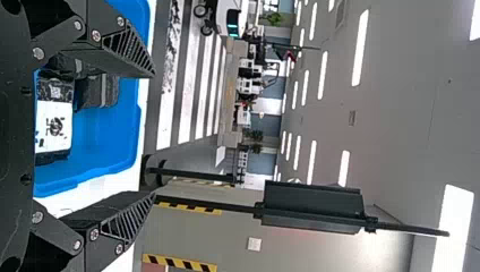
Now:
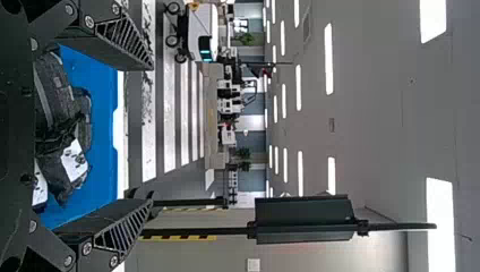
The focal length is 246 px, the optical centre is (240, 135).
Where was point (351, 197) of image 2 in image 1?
[362, 193]
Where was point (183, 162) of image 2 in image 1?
[197, 136]
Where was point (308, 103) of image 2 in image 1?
[330, 93]
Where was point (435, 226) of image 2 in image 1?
[447, 233]
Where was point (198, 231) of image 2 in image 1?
[205, 204]
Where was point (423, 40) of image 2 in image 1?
[472, 37]
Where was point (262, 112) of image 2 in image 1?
[280, 97]
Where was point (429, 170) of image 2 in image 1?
[451, 178]
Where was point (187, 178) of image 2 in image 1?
[199, 152]
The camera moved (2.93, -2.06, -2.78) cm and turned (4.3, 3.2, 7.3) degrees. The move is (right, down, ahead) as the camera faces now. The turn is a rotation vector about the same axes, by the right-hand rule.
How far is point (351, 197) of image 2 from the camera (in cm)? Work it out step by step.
Match in image 1: (362, 193)
Lens distortion: small
With the camera's turn undone = (362, 193) rotated by (-4.3, -3.2, -7.3) degrees = (355, 196)
Disparity in x = 355 − 351 = 4 px, too small to triangulate
Depth by eye ≈ 366.7 cm
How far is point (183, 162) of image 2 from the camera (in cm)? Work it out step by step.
Match in image 1: (197, 136)
Lens distortion: small
With the camera's turn undone = (197, 136) rotated by (-4.3, -3.2, -7.3) degrees = (184, 161)
Disparity in x = 184 − 183 = 1 px, too small to triangulate
Depth by eye ≈ 439.7 cm
